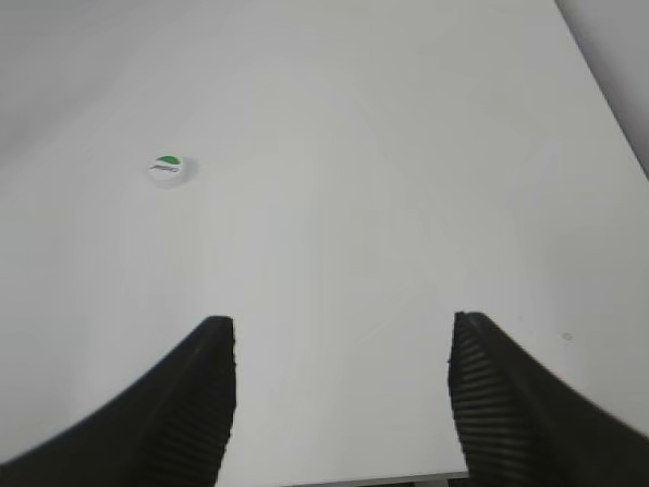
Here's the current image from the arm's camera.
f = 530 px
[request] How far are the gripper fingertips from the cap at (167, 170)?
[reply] About 39.1 cm
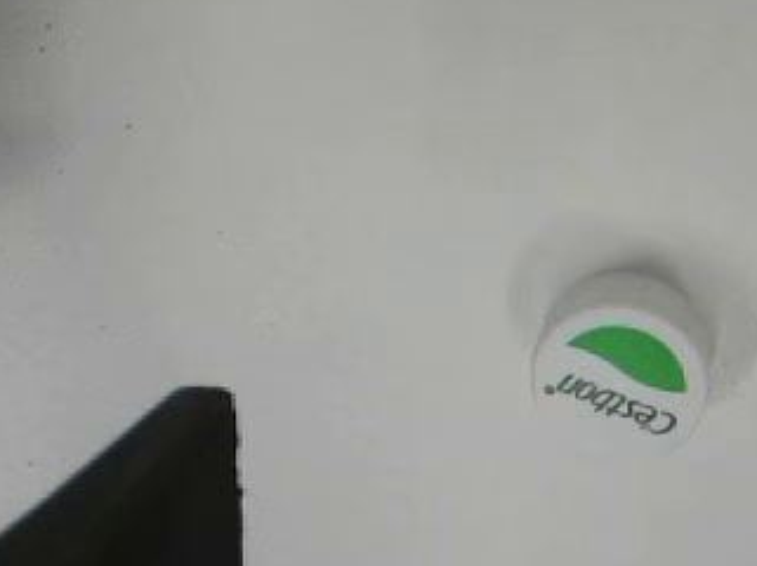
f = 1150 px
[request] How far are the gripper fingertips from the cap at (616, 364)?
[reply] About 6.8 cm
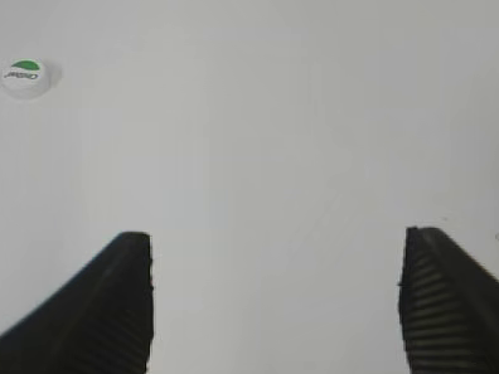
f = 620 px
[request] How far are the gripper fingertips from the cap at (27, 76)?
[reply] About 39.4 cm
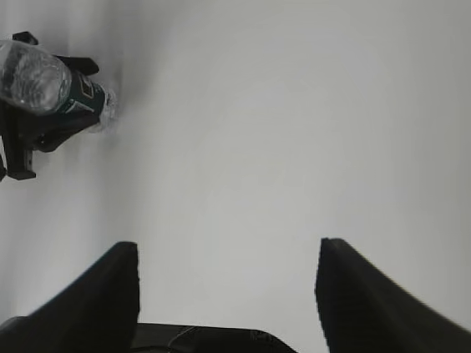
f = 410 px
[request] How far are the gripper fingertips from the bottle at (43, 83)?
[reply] About 31.4 cm
